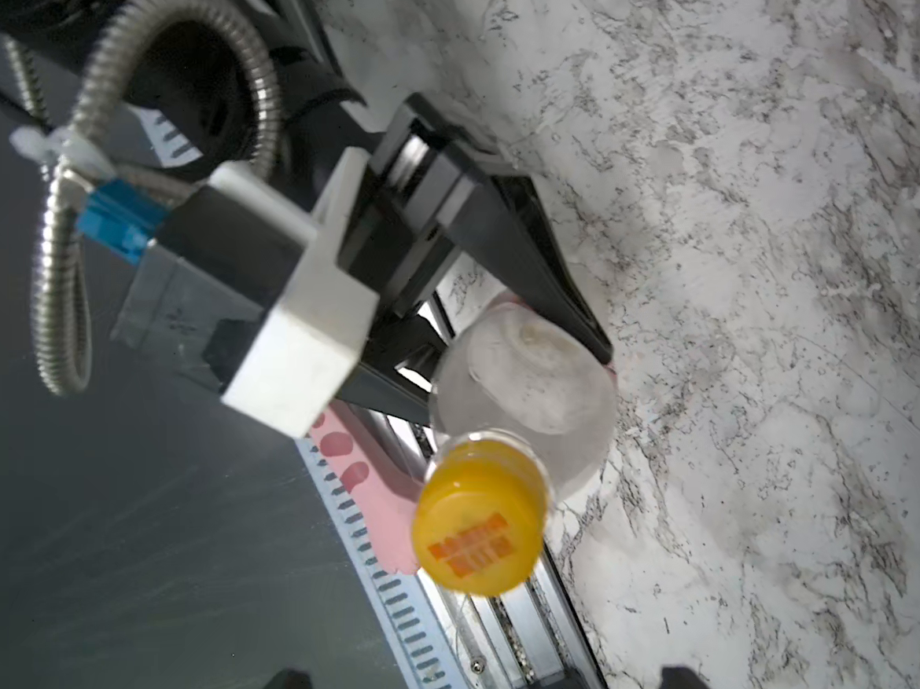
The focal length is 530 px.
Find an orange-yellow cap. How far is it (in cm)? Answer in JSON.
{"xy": [483, 502], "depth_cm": 10.6}
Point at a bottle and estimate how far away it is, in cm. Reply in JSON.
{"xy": [524, 393], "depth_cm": 16.4}
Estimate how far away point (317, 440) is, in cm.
33.0
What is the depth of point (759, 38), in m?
0.316
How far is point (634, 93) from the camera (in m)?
0.324
